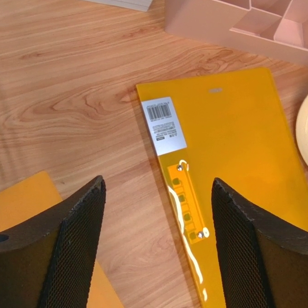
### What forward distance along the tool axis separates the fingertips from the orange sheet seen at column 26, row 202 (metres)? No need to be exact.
Approximately 0.08 metres

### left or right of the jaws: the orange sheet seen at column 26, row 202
Left

